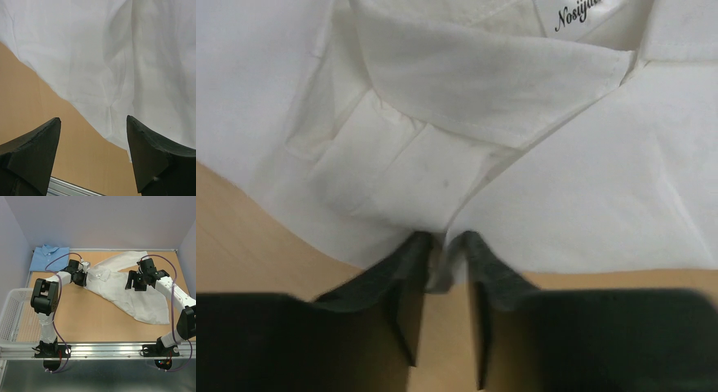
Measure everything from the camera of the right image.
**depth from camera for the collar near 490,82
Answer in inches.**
I'd say 5.0 in.

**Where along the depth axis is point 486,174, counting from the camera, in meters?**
About 0.144 m.

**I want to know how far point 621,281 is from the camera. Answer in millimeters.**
178 mm or so.

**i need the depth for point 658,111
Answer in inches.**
5.9 in.

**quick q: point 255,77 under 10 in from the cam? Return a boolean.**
True

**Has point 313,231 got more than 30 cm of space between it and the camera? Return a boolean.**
False

